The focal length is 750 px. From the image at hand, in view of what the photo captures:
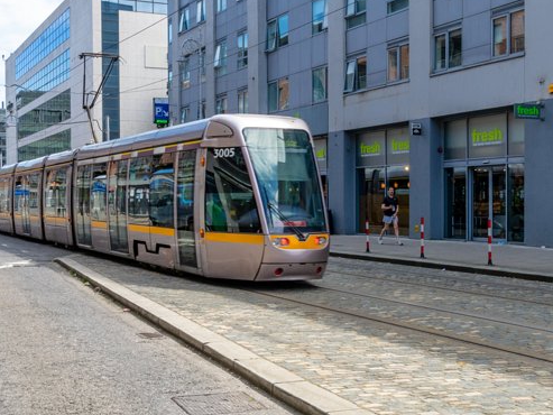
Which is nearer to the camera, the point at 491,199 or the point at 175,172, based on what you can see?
the point at 175,172

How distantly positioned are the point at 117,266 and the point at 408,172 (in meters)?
12.6

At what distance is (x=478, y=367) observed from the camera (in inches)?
256

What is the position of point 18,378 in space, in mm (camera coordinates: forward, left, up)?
(6170, 2140, -1419)

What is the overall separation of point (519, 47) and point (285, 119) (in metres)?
11.3

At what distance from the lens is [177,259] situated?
13890mm

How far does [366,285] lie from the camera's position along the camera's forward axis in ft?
43.5

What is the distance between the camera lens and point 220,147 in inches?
495

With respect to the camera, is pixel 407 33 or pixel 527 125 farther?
pixel 407 33

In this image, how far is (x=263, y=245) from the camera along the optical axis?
1188 cm

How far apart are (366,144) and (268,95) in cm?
719

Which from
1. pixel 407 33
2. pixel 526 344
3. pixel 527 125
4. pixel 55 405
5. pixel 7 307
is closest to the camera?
pixel 55 405

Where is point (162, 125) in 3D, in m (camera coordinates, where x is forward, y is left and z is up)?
(42.81, 6.55, 4.72)

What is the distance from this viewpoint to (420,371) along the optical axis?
247 inches

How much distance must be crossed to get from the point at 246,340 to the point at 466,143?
1752cm

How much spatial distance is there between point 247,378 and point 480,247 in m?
16.7

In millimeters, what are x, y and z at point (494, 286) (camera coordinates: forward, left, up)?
(13445, -3862, -1404)

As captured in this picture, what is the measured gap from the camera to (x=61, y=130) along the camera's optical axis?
75.3m

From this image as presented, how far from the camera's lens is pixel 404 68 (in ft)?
84.7

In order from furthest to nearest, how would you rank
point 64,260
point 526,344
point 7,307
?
point 64,260
point 7,307
point 526,344

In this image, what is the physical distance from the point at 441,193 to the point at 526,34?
19.5 feet

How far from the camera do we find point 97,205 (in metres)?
18.4

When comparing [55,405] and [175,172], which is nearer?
[55,405]
